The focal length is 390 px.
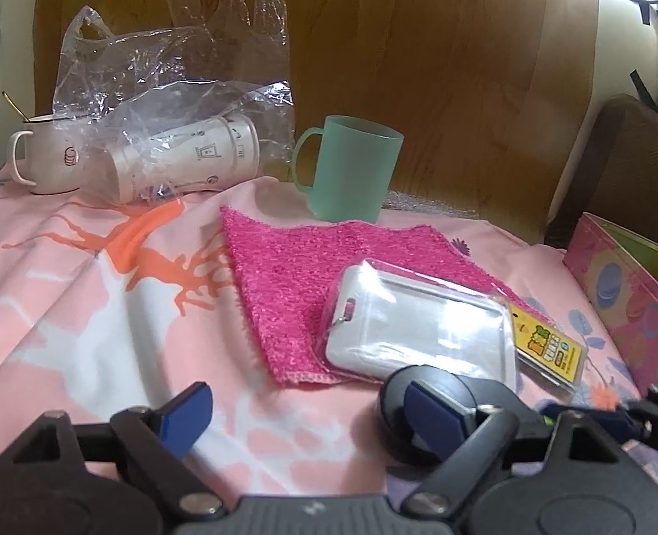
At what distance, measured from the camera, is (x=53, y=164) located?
0.320 meters

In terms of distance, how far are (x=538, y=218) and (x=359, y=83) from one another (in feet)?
0.992

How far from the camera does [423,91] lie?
1.350ft

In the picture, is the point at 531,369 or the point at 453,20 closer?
the point at 531,369

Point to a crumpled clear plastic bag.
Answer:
[180,77]

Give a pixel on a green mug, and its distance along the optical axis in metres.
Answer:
(351, 171), 0.362 metres

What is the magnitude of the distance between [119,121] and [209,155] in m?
0.098

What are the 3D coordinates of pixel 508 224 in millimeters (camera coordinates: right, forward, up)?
(248, 493, 63)

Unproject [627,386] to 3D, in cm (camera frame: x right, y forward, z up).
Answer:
(22.7, 21.5, -8.3)

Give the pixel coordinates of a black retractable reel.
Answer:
(400, 424)

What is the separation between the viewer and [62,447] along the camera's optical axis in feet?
0.215

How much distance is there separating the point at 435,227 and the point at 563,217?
0.768ft

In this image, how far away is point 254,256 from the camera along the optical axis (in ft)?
0.832

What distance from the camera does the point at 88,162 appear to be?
0.296 meters

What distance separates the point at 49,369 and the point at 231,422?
0.299 ft

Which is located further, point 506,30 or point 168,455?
point 506,30

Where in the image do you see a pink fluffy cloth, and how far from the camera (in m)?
(304, 274), 0.258 m

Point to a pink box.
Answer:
(646,300)

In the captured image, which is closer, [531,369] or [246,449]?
[246,449]

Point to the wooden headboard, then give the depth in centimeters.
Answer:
(408,46), 38.4 centimeters

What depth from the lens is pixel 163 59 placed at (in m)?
0.375

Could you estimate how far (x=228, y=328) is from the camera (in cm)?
19.7

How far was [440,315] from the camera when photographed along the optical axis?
0.212m
